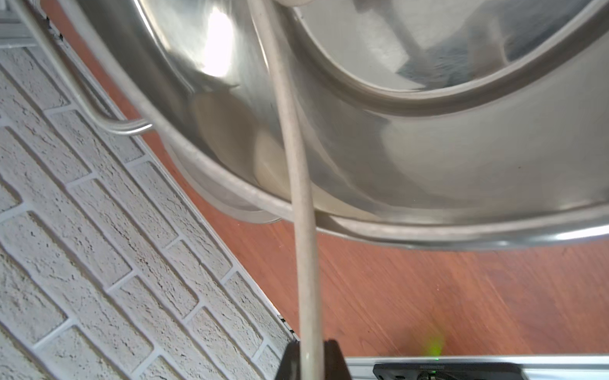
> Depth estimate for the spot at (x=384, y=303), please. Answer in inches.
13 in or so.
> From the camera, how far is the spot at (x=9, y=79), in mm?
Roughly 424 mm.
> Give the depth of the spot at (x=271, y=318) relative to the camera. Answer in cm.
I'd estimate 55 cm.
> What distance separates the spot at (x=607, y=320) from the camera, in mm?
It's about 212 mm away.
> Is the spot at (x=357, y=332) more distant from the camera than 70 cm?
no
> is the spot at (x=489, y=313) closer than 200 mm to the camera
no
